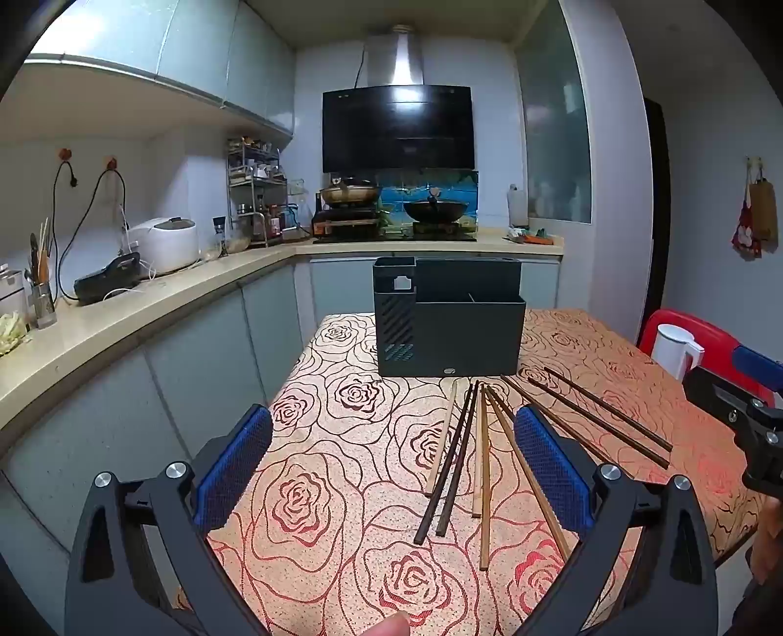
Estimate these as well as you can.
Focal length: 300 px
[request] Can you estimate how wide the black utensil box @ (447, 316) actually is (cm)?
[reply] About 20.5 centimeters.
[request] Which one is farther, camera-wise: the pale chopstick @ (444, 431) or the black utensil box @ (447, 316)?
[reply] The black utensil box lies farther out.
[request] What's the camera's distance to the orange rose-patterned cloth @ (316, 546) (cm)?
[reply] 18.4 centimeters or so.
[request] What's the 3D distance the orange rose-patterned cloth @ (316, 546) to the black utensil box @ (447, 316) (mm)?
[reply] My estimate is 309 millimeters.
